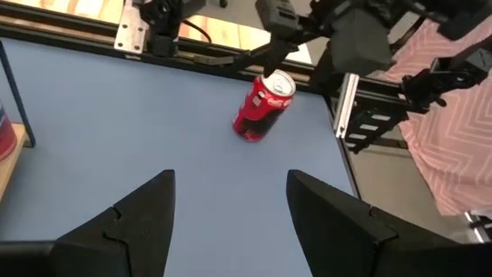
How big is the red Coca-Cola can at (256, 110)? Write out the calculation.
Real size ≈ 12.9 cm
Opposite edges: (238, 134), (286, 73)
Size in pixels = √((286 − 238)² + (134 − 73)²) = 78 px
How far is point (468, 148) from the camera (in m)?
1.519
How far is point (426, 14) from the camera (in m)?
0.292
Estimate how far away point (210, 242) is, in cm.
40.0
